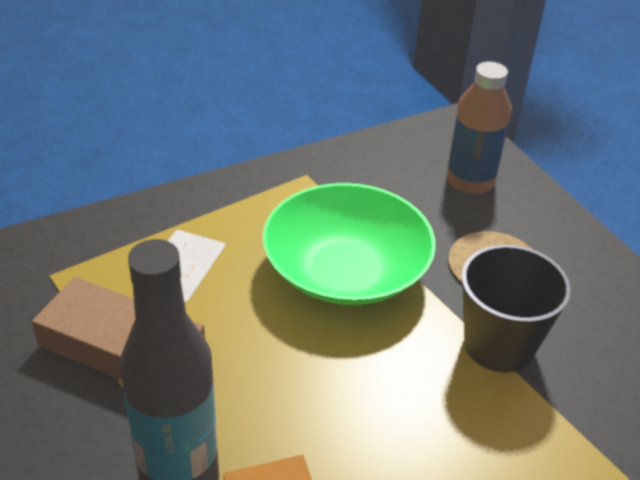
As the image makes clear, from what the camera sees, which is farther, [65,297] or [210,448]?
[65,297]

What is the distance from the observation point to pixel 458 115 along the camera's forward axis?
35.75 inches

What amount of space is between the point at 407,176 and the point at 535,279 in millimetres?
239

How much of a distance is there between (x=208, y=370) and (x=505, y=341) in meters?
0.269

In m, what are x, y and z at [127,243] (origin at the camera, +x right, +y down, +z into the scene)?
(-0.188, 0.003, 0.869)

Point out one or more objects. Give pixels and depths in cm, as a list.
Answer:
- bottle (167,373): 55.5 cm
- cup (512,294): 78.9 cm

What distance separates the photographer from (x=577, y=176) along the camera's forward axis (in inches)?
80.97

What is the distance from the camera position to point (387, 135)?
102.1 centimetres

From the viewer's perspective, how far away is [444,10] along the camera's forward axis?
2168mm

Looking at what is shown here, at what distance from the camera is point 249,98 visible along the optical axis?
2242mm

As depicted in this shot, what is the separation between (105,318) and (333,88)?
5.321ft

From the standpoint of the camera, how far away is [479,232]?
2.940 feet

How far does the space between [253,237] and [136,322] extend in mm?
340

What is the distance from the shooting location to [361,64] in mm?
2384

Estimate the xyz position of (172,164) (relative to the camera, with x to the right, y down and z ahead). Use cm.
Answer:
(-33.6, -17.2, 202.9)

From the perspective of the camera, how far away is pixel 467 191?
94.8 cm

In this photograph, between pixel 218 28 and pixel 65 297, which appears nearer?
pixel 65 297

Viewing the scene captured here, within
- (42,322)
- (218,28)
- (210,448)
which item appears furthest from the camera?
(218,28)
